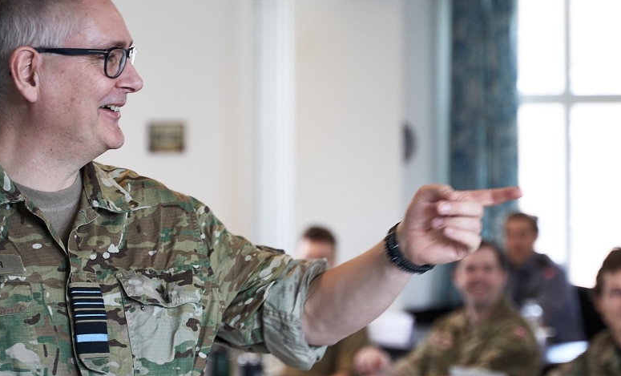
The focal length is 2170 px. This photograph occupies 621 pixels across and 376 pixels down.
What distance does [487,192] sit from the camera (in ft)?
10.7

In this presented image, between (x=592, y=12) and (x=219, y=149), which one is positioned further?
(x=592, y=12)

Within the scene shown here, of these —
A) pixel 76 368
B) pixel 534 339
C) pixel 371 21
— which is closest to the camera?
pixel 76 368

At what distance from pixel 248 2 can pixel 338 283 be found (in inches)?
412

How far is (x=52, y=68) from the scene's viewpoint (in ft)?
10.9

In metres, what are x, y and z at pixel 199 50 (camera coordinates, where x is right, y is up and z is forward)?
(-0.70, 0.87, 13.65)

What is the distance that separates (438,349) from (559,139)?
288 inches

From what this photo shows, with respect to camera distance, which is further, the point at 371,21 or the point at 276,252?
the point at 371,21

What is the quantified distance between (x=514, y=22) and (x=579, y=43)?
85 cm

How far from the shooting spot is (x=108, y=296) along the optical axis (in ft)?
10.7

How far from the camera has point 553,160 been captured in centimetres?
1703

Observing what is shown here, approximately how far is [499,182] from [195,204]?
12982 mm

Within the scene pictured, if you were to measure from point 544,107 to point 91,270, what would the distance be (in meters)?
14.0

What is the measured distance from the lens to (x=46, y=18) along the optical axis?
3317 mm

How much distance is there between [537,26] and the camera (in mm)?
17021

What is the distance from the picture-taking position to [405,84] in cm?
1662

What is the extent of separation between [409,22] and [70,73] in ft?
44.0

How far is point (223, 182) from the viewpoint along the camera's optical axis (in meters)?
14.3

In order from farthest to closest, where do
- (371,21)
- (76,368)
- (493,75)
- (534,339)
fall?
(493,75)
(371,21)
(534,339)
(76,368)

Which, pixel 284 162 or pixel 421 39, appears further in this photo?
pixel 421 39

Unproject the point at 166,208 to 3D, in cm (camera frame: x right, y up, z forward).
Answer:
(-24, -3, 356)

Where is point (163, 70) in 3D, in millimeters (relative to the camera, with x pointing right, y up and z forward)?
(-908, 726, 13346)

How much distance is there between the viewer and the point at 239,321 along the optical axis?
11.8ft
